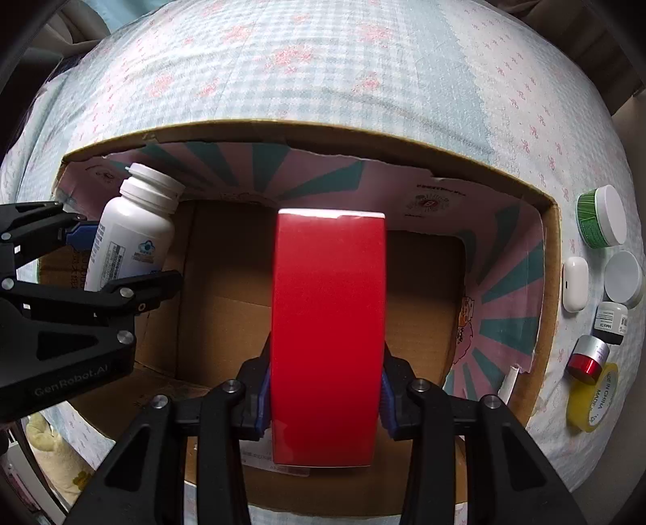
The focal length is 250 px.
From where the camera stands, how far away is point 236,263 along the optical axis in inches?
6.90

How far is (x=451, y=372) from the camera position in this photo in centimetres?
15.4

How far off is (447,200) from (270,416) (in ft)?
0.404

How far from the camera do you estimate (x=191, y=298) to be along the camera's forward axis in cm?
17.7

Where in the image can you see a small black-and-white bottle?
[611,321]

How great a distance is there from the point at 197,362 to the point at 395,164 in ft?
0.640

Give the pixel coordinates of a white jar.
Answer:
[623, 276]

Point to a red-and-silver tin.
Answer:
[589, 357]

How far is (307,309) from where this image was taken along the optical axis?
8.7cm

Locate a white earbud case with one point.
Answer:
(574, 284)

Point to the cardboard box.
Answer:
(549,226)

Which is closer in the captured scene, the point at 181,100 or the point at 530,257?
the point at 530,257

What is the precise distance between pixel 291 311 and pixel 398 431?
0.055 meters

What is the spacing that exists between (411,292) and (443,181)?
0.095 m

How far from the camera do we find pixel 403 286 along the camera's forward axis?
0.170m

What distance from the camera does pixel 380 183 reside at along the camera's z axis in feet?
0.337

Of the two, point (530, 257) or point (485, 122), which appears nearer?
point (530, 257)

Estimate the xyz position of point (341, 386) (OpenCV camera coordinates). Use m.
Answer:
(0.007, 0.040, 0.084)

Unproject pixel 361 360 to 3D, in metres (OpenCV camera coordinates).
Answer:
(0.014, 0.030, 0.085)

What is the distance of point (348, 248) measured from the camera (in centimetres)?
8.9

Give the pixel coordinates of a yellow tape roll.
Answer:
[593,397]

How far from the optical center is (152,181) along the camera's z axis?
0.100m

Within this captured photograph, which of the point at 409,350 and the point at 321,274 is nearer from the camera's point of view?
the point at 321,274
